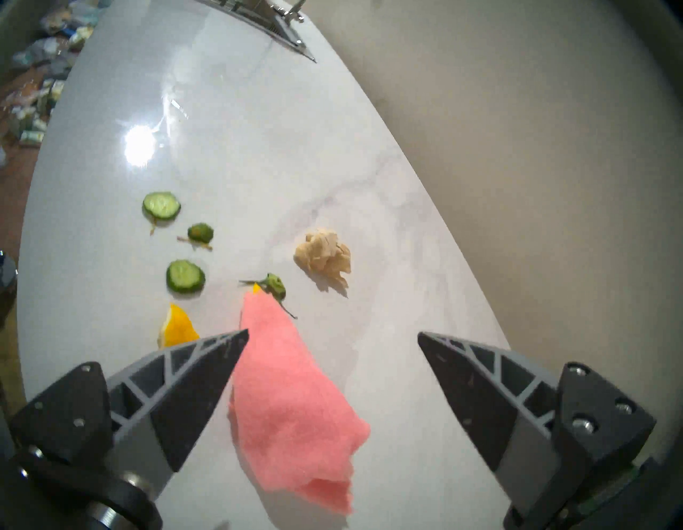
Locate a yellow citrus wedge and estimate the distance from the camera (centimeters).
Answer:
(178, 327), 16.5 centimeters

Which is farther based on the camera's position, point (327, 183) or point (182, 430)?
point (327, 183)

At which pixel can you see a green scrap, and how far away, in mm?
(277, 286), 239 mm

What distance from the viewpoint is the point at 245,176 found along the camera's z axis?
289mm

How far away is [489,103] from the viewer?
769 millimetres

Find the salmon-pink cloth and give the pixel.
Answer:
[291,400]

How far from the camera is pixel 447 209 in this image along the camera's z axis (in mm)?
907

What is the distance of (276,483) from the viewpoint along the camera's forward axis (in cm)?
14.6

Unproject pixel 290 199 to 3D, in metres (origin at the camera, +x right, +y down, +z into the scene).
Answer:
(-0.059, -0.079, 0.326)

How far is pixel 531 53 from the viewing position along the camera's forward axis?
0.646 meters

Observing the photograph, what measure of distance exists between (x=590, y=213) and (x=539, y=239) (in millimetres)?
168

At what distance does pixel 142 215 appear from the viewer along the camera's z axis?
18.8 centimetres

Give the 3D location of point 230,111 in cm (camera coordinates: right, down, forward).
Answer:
(-14.5, -20.3, 32.8)

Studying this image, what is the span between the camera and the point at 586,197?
0.626 metres

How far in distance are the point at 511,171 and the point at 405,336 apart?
0.726 meters

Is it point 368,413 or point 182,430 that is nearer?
point 182,430

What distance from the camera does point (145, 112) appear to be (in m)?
0.231

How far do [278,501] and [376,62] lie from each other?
136.5 centimetres

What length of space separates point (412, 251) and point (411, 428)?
0.315 meters

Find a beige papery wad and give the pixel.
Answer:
(323,256)
